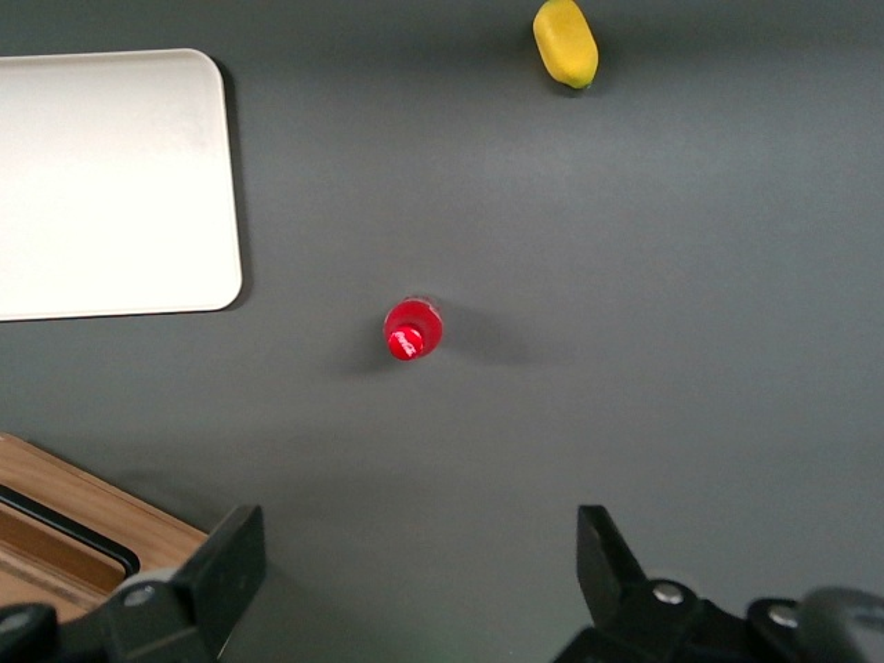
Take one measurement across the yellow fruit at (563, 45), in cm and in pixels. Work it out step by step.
True size ≈ 5.5 cm
Opposite edges: (539, 56), (592, 32)
Size in pixels = √((592 - 539)² + (56 - 32)²) = 58 px
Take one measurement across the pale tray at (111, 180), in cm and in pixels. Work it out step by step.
True size ≈ 27.7 cm
Opposite edges: (110, 53), (122, 315)
Size in pixels = √((122 - 110)² + (315 - 53)²) = 262 px
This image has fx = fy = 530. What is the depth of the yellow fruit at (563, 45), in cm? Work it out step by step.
Depth = focal length × true size / size in pixels = 530 × 5.5 / 58 = 50.3 cm
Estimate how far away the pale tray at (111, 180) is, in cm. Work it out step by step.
Depth = focal length × true size / size in pixels = 530 × 27.7 / 262 = 56.0 cm
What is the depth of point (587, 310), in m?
0.594
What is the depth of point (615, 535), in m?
0.118
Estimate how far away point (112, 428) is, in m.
0.605
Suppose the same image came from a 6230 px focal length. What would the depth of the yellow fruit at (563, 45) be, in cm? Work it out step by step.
Depth = focal length × true size / size in pixels = 6230 × 5.5 / 58 = 590.8 cm
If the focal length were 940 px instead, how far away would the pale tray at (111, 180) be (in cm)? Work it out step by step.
Depth = focal length × true size / size in pixels = 940 × 27.7 / 262 = 99.4 cm
